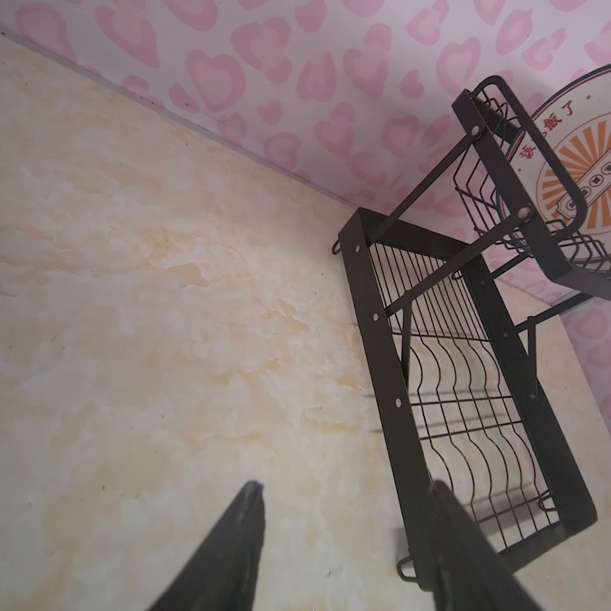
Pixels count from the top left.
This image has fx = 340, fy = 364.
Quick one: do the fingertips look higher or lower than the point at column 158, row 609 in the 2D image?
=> Higher
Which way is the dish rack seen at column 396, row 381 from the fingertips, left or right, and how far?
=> 0.060 m right
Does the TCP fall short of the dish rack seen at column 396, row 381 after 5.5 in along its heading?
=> Yes
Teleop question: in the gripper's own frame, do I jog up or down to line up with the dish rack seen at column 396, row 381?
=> Down
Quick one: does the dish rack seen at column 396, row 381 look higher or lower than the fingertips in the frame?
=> Higher
